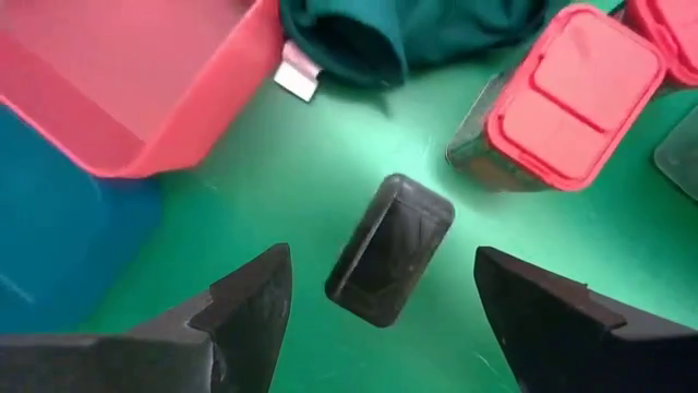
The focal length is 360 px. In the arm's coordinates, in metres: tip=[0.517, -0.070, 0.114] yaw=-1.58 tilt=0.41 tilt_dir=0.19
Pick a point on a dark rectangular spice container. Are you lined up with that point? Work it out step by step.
Dark rectangular spice container: pixel (389, 250)
Where the gripper would land: (387, 249)
Offset right in the picture ≈ 0.001 m
Offset up in the picture ≈ 0.000 m
Picture right, in the arm's axes = (cos(yaw), sin(yaw)) = (cos(-1.58), sin(-1.58)) = (-0.009, -1.000)
Picture up, in the arm's axes = (-sin(yaw), cos(yaw)) = (1.000, -0.009)
Move = offset right * picture right + offset up * picture up = 0.001 * (-0.009, -1.000) + 0.000 * (1.000, -0.009) = (0.000, -0.001) m
Target = tip + move = (0.517, -0.070) + (0.000, -0.001) = (0.517, -0.071) m
Distance to move = sqrt(0.000^2 + (-0.001)^2) = 0.001 m
Lined up (within 0.02 m)? 0.001 < 0.02, so yes
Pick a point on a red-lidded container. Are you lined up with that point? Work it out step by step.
Red-lidded container: pixel (567, 93)
Where the gripper would land: (387, 249)
Offset right in the picture ≈ 0.069 m
Offset up in the picture ≈ 0.061 m
Picture right, in the arm's axes = (cos(yaw), sin(yaw)) = (cos(-1.58), sin(-1.58)) = (-0.009, -1.000)
Picture up, in the arm's axes = (-sin(yaw), cos(yaw)) = (1.000, -0.009)
Move = offset right * picture right + offset up * picture up = 0.069 * (-0.009, -1.000) + 0.061 * (1.000, -0.009) = (0.060, -0.070) m
Target = tip + move = (0.517, -0.070) + (0.060, -0.070) = (0.577, -0.140) m
Distance to move = sqrt(0.060^2 + (-0.070)^2) = 0.092 m
Lined up (within 0.02 m)? 0.092 >= 0.02, so no
